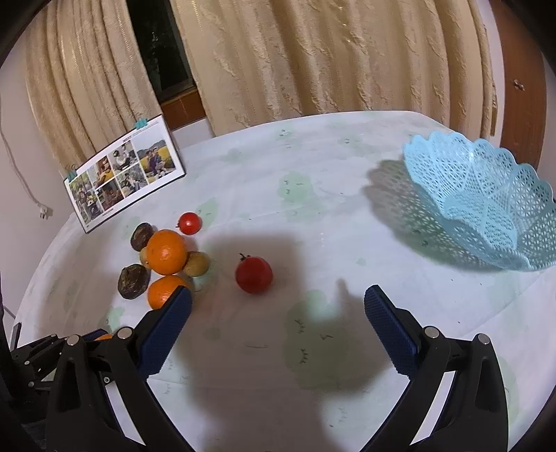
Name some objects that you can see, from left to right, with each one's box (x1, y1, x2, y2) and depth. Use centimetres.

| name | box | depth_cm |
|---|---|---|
| small brown fruit | [118, 264, 150, 299] | 18.0 |
| small brown fruit | [131, 223, 154, 252] | 23.4 |
| small brown fruit | [139, 247, 151, 270] | 19.9 |
| orange fruit | [146, 229, 188, 275] | 15.5 |
| orange fruit | [147, 275, 192, 309] | 14.6 |
| red cherry tomato | [177, 212, 202, 235] | 23.3 |
| small brown fruit | [183, 251, 211, 277] | 17.9 |
| red cherry tomato | [235, 255, 273, 294] | 15.2 |

